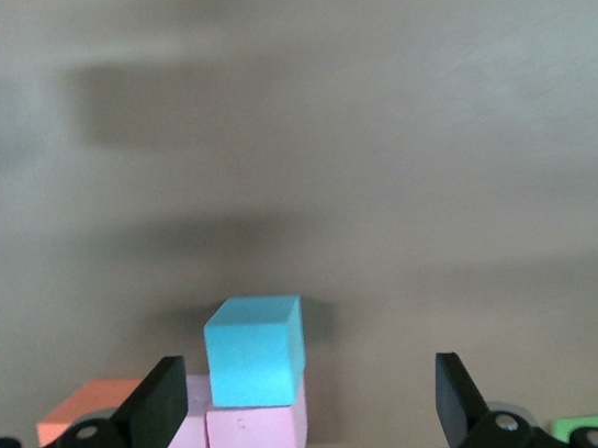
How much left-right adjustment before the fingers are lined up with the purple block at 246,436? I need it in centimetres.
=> Left by 5.6 cm
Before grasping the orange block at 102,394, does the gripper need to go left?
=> Yes
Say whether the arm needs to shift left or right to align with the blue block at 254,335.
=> Left
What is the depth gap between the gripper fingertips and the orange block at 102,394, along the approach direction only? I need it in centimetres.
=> 17.3 cm
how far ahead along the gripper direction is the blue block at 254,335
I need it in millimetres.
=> 125 mm
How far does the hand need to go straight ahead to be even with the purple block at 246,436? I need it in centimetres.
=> 12.7 cm
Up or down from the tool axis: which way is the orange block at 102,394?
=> Down
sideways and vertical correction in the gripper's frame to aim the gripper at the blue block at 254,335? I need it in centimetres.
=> Left by 4.8 cm; down by 4.5 cm
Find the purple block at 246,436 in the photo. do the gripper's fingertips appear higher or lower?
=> Higher
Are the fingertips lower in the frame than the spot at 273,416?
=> No
